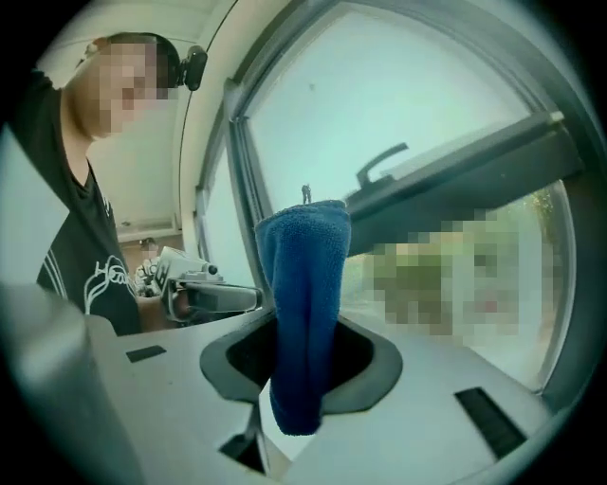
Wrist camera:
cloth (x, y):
(x=303, y=313)
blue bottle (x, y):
blue bottle not visible
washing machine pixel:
not in frame
